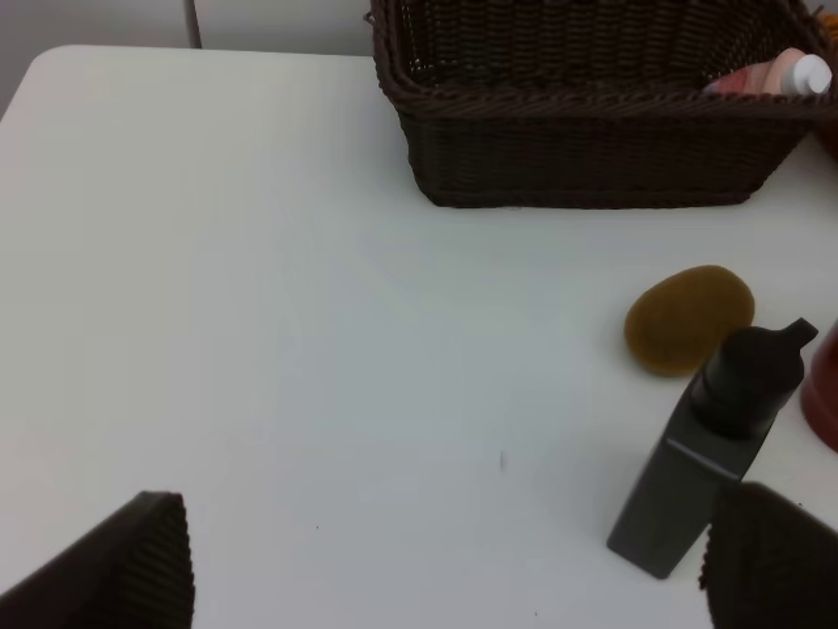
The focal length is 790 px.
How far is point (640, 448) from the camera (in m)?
0.479
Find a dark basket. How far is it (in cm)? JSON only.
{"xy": [589, 131], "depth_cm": 53.8}
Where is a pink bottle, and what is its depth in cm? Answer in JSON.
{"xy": [773, 72], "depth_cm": 56.5}
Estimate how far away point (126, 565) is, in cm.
9.9
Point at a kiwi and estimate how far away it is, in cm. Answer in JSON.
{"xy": [688, 319], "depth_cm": 48.2}
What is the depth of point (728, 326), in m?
0.483
